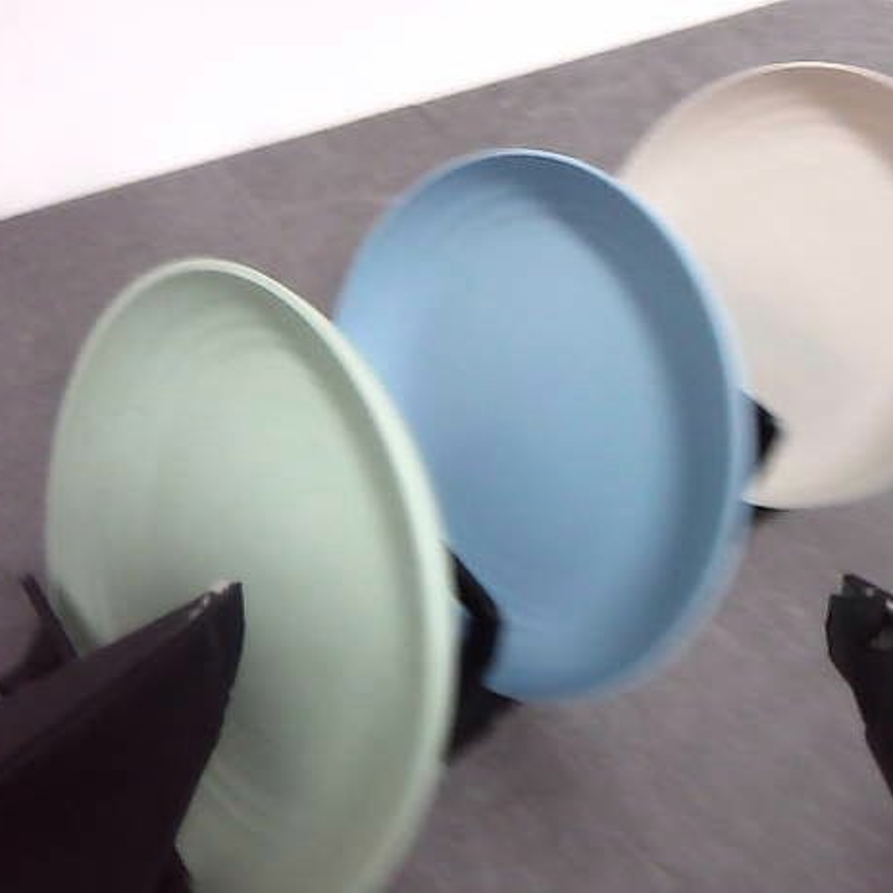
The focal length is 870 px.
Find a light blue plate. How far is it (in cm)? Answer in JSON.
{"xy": [555, 420], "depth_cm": 34.1}
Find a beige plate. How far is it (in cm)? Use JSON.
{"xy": [838, 278], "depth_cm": 41.7}
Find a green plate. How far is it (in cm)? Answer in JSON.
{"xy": [241, 549], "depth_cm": 29.4}
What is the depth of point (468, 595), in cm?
31.7
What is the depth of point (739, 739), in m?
0.106
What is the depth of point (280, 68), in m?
0.587
